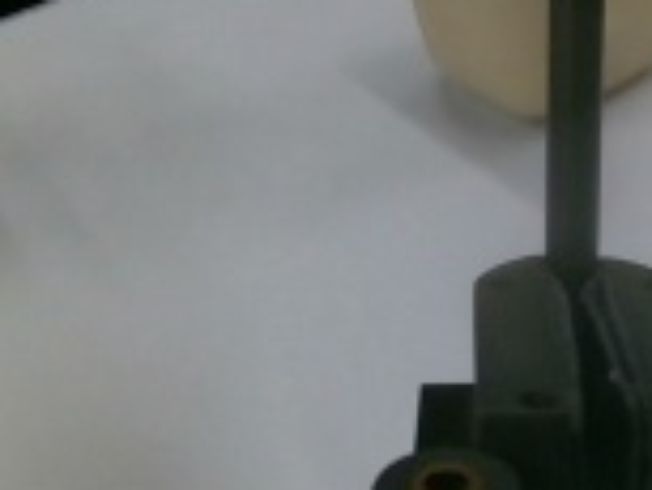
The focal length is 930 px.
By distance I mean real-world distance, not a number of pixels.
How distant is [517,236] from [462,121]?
74 mm

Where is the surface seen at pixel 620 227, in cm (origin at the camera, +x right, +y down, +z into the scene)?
(9.5, -0.6, 28.9)

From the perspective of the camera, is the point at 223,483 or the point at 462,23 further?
the point at 462,23

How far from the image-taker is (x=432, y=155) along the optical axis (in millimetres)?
348

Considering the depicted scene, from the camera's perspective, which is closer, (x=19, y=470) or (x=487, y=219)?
(x=19, y=470)

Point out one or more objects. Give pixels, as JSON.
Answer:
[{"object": "stick", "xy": [573, 27]}]

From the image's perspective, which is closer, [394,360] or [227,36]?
[394,360]

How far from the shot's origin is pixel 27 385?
0.32 meters

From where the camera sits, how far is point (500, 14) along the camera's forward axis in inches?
12.26

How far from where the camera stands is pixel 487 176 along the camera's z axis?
32.8 cm

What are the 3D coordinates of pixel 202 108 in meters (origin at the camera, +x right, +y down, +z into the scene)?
(-0.051, -0.059, 0.422)

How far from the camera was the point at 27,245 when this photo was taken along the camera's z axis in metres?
0.38

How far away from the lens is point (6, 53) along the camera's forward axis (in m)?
0.53

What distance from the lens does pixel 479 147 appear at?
0.34 metres

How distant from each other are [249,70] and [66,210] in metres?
0.10

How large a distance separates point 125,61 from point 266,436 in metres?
0.27

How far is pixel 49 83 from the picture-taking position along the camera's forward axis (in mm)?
483

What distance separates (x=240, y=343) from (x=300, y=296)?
2.5cm
